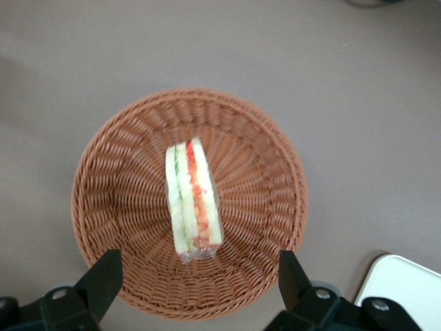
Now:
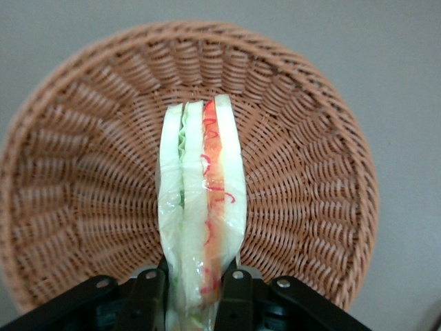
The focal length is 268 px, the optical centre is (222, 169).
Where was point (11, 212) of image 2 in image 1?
[83, 209]
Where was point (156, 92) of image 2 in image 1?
[164, 128]
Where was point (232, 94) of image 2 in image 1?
[213, 125]
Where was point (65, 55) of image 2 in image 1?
[104, 109]
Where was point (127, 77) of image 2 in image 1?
[146, 122]
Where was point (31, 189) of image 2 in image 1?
[92, 195]
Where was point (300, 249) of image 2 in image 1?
[266, 223]
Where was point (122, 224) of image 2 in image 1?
[145, 215]
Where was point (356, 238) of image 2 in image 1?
[295, 210]
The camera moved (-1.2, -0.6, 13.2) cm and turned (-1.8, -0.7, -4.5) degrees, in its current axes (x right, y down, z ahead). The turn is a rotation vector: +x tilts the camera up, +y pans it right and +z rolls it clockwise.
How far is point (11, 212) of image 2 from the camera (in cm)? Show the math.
In image 1: (83, 209)
Lens distortion: small
Corrected for the turn = (83, 209) rotated by (1.8, 0.7, 4.5) degrees = (85, 189)
Parallax in x = 85 - 11 = 74 px
Pixels from centre = 85 - 222 = -137 px
Depth = (focal length * move right - pixels from centre * move ahead) / parallax = (268 * (-1.2) - (-137) * 13.2) / 74 = (-321.6 - (-1808.4)) / 74 = 1486.8 / 74 = 20.1 cm
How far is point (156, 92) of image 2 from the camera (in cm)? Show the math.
In image 1: (164, 128)
Lens distortion: small
Corrected for the turn = (164, 128) rotated by (1.8, 0.7, 4.5) degrees = (171, 115)
Parallax in y = 115 - 92 = 23 px
Pixels from centre = 115 - 169 = -54 px
Depth = (focal length * move down - pixels from centre * move ahead) / parallax = (268 * (-0.6) - (-54) * 13.2) / 23 = (-160.8 - (-712.8)) / 23 = 552 / 23 = 24.0 cm
